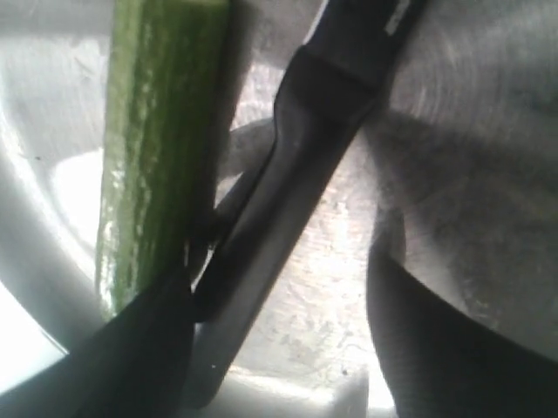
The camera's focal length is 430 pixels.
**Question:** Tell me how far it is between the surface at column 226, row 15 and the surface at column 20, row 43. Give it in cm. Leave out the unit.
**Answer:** 7.5

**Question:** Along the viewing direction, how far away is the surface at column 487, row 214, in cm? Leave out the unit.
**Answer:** 10.9

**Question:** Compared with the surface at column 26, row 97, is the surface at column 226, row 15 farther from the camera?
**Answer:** no

